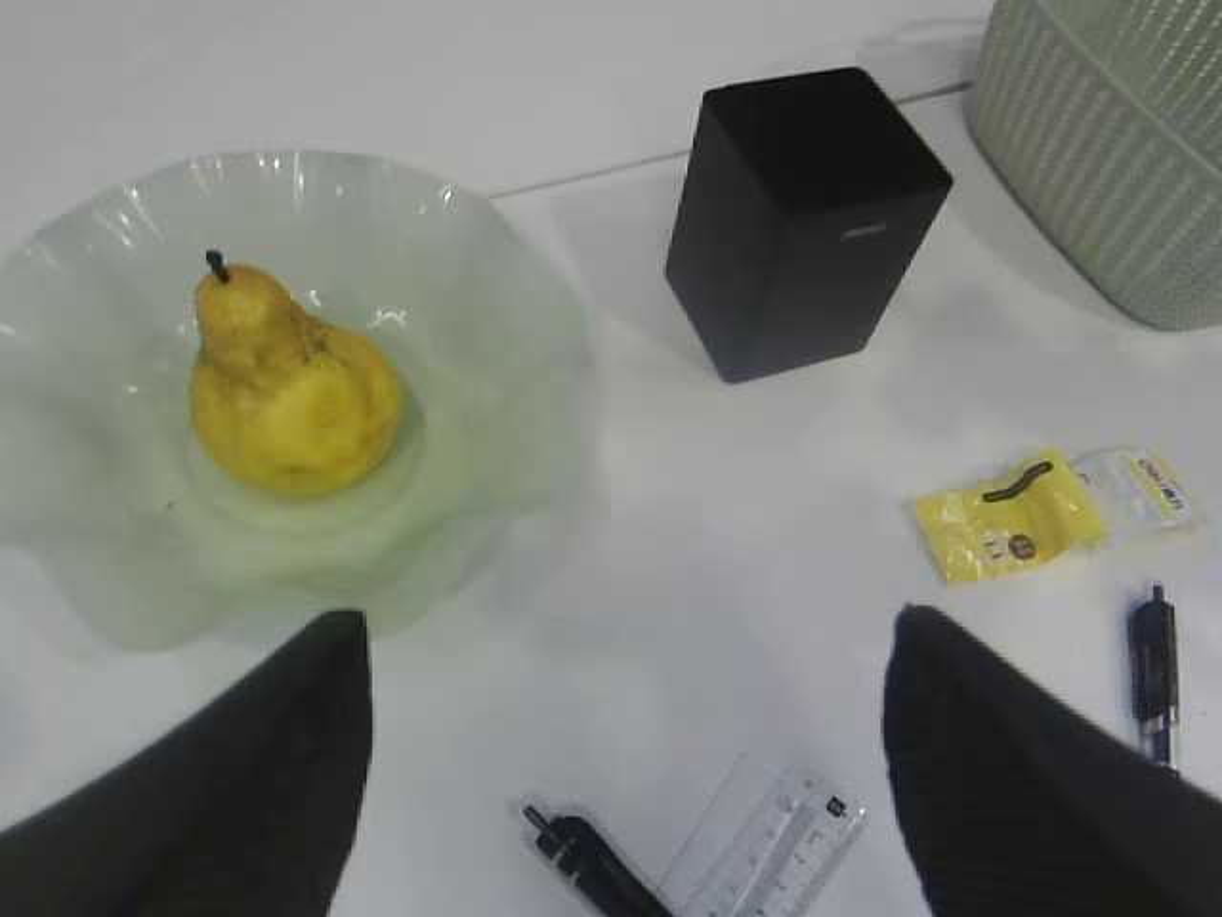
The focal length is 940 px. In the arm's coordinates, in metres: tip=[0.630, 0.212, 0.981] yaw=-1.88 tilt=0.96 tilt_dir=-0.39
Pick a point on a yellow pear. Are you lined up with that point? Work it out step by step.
Yellow pear: at (294, 396)
Where the gripper would land, going straight down: (533, 900)
Error right in the picture ≈ -0.092 m
Error up in the picture ≈ 0.142 m
Picture right, in the arm's axes = (cos(yaw), sin(yaw)) = (cos(-1.88), sin(-1.88)) = (-0.304, -0.953)
Picture up, in the arm's axes = (-sin(yaw), cos(yaw)) = (0.953, -0.304)
Move = error right × picture right + error up × picture up = -0.092 × (-0.304, -0.953) + 0.142 × (0.953, -0.304) = (0.163, 0.045) m
New position = tip + move = (0.630, 0.212) + (0.163, 0.045) = (0.793, 0.257) m
Distance to move = √(0.163² + 0.045²) = 0.169 m
Lined up (within 0.02 m)? 0.169 ≥ 0.02, so no
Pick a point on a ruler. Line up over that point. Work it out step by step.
Ruler: at (778, 864)
Where the gripper would land, going straight down: (533, 900)
Error right in the picture ≈ 0.075 m
Error up in the picture ≈ 0.010 m
Picture right, in the arm's axes = (cos(yaw), sin(yaw)) = (cos(-1.88), sin(-1.88)) = (-0.304, -0.953)
Picture up, in the arm's axes = (-sin(yaw), cos(yaw)) = (0.953, -0.304)
Move = error right × picture right + error up × picture up = 0.075 × (-0.304, -0.953) + 0.010 × (0.953, -0.304) = (-0.013, -0.075) m
New position = tip + move = (0.630, 0.212) + (-0.013, -0.075) = (0.617, 0.137) m
Distance to move = √((-0.013)² + (-0.075)²) = 0.076 m
Already lined up (within 0.02 m)? 0.076 ≥ 0.02, so no
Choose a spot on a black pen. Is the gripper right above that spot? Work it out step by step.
Black pen: at (1152, 625)
Where the gripper would land, going straight down: (533, 900)
Error right in the picture ≈ 0.231 m
Error up in the picture ≈ 0.100 m
Picture right, in the arm's axes = (cos(yaw), sin(yaw)) = (cos(-1.88), sin(-1.88)) = (-0.304, -0.953)
Picture up, in the arm's axes = (-sin(yaw), cos(yaw)) = (0.953, -0.304)
Move = error right × picture right + error up × picture up = 0.231 × (-0.304, -0.953) + 0.100 × (0.953, -0.304) = (0.025, -0.251) m
New position = tip + move = (0.630, 0.212) + (0.025, -0.251) = (0.655, -0.039) m
Distance to move = √(0.025² + (-0.251)²) = 0.252 m
Lined up (within 0.02 m)? 0.252 ≥ 0.02, so no
